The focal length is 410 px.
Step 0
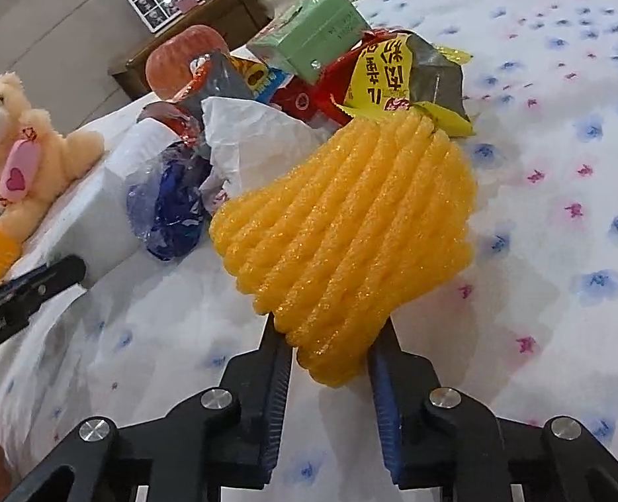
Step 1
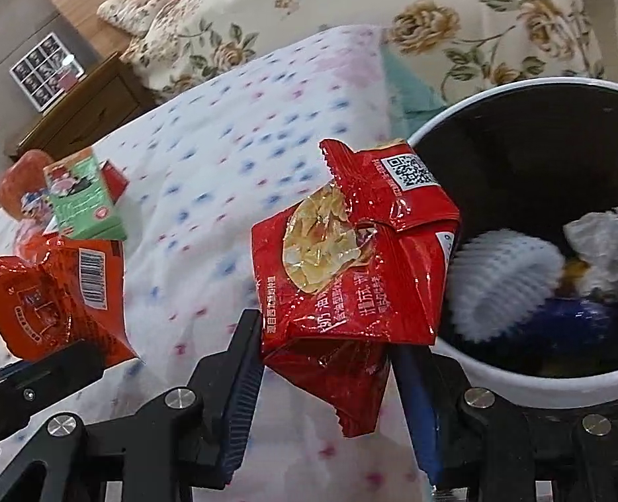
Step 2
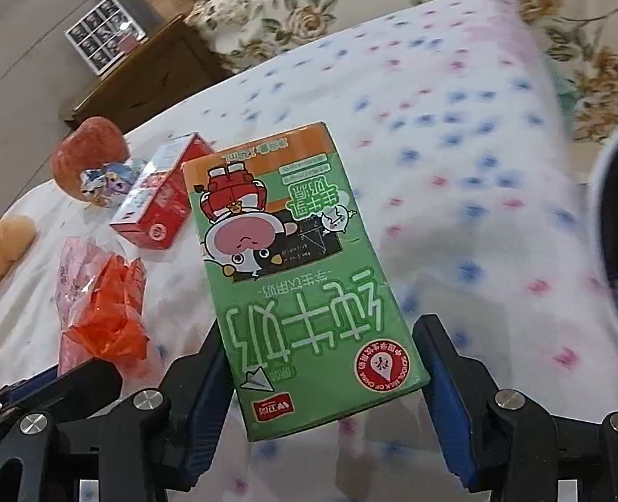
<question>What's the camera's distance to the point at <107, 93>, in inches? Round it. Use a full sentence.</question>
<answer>From the lens, the point at <107, 93> is about 46 inches away.</answer>
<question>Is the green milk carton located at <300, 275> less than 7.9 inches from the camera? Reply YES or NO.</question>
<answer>YES</answer>
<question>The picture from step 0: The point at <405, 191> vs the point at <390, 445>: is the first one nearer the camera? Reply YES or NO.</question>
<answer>NO</answer>
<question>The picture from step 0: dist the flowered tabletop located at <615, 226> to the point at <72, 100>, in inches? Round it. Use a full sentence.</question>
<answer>Going straight from the flowered tabletop located at <615, 226> to the point at <72, 100> covers 68 inches.</answer>
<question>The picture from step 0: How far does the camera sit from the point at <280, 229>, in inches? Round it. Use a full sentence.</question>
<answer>The point at <280, 229> lies at roughly 4 inches from the camera.</answer>
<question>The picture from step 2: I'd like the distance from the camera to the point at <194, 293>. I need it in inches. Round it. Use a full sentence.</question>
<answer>The point at <194, 293> lies at roughly 9 inches from the camera.</answer>
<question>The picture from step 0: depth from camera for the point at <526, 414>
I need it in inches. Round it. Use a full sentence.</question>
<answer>The camera is separated from the point at <526, 414> by 4 inches.</answer>
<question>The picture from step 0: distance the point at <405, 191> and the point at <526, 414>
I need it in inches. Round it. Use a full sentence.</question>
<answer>As the crow flies, the point at <405, 191> to the point at <526, 414> is 3 inches.</answer>
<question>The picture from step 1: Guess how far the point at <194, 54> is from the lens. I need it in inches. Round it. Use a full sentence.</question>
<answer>The point at <194, 54> has a depth from the camera of 46 inches.</answer>
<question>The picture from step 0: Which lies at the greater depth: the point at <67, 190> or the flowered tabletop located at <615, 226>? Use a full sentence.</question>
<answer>Comparing how far the point at <67, 190> and the flowered tabletop located at <615, 226> are from the camera, the farther is the point at <67, 190>.</answer>
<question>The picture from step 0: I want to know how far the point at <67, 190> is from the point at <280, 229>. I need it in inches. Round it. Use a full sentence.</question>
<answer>The distance from the point at <67, 190> to the point at <280, 229> is 20 inches.</answer>
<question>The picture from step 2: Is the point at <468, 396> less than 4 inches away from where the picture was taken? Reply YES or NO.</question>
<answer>YES</answer>
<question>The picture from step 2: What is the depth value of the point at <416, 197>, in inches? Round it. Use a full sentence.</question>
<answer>In camera coordinates, the point at <416, 197> has a depth of 7 inches.</answer>
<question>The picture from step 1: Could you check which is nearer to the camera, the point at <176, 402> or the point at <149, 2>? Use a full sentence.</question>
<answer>Between the point at <176, 402> and the point at <149, 2>, the one closer to the camera is the point at <176, 402>.</answer>
